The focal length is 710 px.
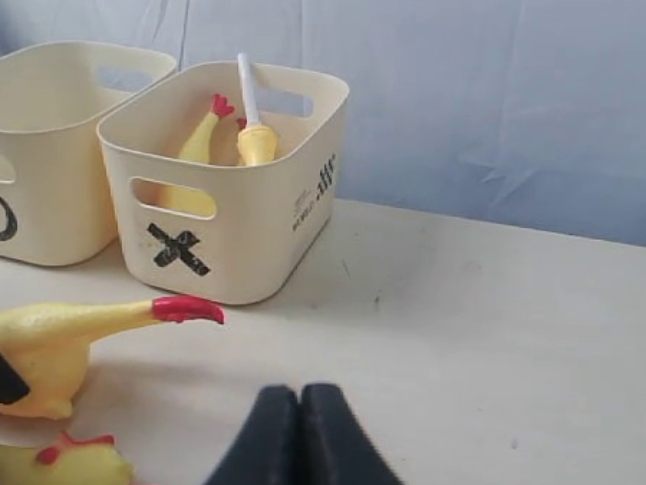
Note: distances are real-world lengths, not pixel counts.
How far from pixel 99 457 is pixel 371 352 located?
0.780 ft

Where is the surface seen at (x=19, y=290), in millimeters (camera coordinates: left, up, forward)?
(277, -44, 640)

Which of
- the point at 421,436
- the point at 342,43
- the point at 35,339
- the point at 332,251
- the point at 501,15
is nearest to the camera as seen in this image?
the point at 35,339

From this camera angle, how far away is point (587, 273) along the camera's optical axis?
70.2 cm

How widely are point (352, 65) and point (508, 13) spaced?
0.187 meters

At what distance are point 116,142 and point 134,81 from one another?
23.0 centimetres

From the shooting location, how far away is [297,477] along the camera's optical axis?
0.098m

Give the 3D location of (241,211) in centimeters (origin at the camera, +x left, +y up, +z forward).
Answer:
(6.5, 2.5, 56.4)

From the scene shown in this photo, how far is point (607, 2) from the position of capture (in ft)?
2.471

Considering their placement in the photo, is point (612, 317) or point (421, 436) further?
point (612, 317)

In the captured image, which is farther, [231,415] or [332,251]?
[332,251]

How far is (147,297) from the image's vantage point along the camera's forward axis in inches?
25.00

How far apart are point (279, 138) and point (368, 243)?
0.512 ft

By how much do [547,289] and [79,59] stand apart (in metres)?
0.569

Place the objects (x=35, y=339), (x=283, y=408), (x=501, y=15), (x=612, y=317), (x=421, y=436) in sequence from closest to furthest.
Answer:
(x=283, y=408) → (x=35, y=339) → (x=421, y=436) → (x=612, y=317) → (x=501, y=15)

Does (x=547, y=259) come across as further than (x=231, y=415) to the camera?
Yes

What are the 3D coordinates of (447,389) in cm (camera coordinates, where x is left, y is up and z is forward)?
(-9.6, -11.5, 55.4)

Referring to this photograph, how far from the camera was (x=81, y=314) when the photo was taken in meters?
0.480

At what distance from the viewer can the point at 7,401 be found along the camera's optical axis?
440mm

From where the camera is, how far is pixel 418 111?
0.873 meters

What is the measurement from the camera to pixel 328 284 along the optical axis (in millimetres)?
668

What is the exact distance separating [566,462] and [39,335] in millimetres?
371

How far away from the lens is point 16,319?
18.89 inches
